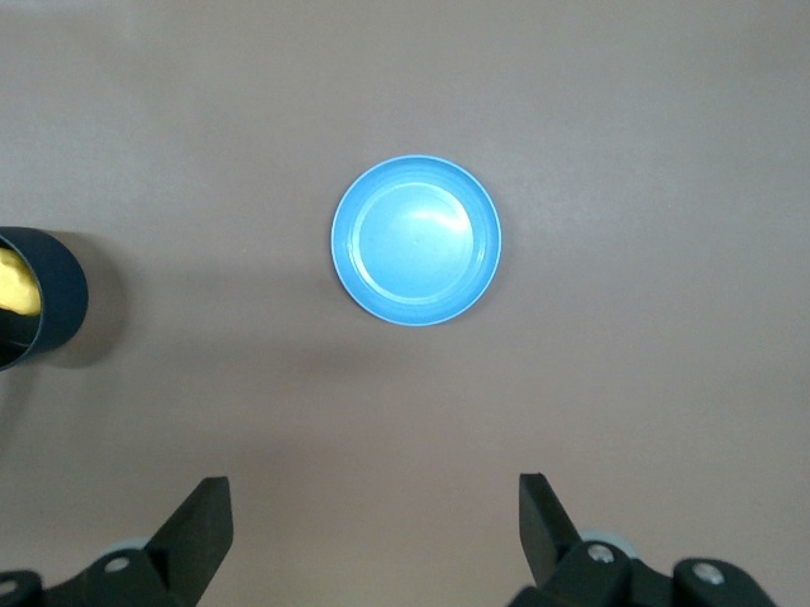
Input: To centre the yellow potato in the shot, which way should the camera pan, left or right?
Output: left
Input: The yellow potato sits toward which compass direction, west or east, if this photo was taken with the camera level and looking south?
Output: east
